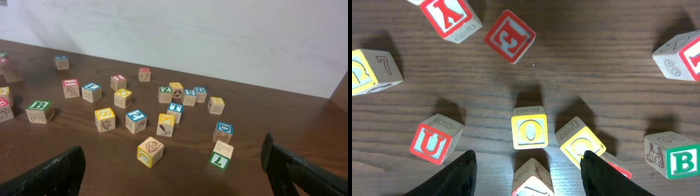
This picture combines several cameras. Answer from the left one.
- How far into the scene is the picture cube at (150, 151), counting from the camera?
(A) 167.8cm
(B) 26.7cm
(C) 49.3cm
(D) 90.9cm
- B
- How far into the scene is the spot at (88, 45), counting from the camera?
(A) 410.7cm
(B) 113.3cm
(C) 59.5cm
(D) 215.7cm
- C
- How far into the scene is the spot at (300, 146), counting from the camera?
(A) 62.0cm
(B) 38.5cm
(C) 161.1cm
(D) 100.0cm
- B
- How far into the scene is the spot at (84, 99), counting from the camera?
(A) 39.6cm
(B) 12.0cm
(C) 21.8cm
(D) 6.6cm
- A
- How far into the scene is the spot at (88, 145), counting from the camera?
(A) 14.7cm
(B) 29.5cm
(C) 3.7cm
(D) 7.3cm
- B
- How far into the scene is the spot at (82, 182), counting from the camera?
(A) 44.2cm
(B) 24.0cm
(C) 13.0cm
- B
